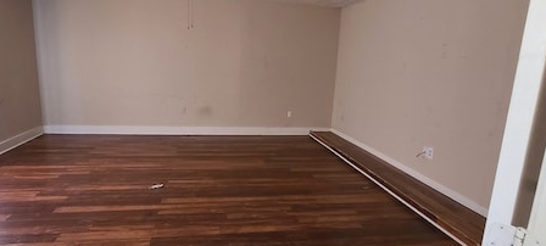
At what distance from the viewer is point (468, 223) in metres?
2.53

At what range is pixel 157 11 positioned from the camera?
15.2ft

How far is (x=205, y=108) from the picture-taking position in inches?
201

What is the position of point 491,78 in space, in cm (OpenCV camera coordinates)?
(178, -37, 267)

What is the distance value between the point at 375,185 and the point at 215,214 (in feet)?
5.84

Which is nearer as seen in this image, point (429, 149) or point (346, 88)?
point (429, 149)

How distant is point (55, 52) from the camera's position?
4.39 m

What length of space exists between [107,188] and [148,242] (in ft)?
3.53

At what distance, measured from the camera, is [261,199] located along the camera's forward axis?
9.30 ft

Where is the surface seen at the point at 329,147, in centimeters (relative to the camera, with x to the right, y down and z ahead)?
(82, 37, 465)

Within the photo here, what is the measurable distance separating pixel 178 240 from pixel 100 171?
1.69m

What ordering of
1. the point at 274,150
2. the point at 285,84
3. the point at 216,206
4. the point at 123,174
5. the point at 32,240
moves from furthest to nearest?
the point at 285,84 > the point at 274,150 > the point at 123,174 > the point at 216,206 > the point at 32,240

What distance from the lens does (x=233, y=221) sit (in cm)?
242

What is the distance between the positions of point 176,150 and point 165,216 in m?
1.87

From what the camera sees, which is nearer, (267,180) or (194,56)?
(267,180)

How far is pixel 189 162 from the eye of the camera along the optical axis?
3.70 metres

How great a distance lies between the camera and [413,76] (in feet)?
11.6

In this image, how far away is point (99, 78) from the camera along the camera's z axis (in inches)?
182

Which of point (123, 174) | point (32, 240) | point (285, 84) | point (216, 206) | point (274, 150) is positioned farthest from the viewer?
point (285, 84)

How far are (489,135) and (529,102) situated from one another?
2.54m

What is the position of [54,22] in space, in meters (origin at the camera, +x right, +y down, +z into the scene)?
(-3.31, -1.52, 4.30)

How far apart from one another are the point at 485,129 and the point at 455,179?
1.84ft
